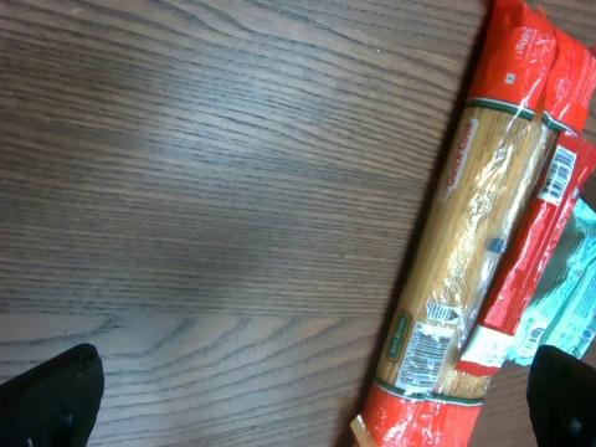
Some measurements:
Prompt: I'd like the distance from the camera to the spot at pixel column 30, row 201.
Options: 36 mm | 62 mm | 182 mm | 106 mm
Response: 182 mm

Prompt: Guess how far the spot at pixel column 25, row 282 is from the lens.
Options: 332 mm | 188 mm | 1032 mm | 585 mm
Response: 188 mm

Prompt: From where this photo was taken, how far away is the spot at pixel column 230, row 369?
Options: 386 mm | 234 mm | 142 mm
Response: 234 mm

